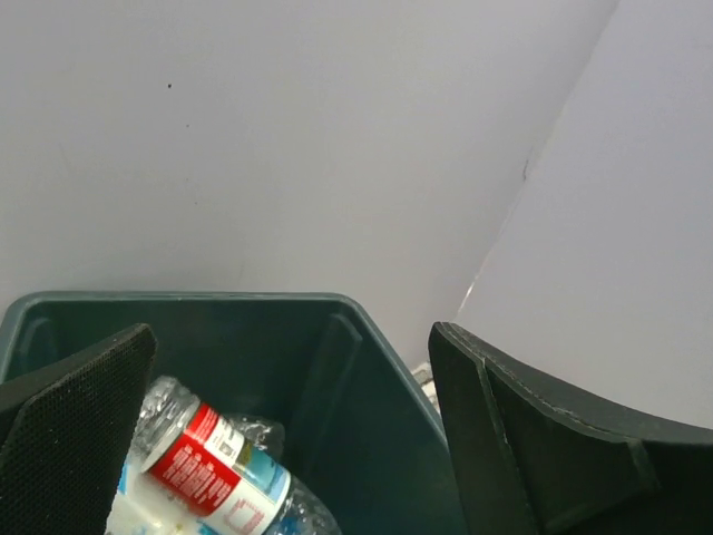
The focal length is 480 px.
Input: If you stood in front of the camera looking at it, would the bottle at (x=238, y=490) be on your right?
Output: Yes.
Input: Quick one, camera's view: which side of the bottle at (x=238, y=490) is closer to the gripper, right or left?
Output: Right.
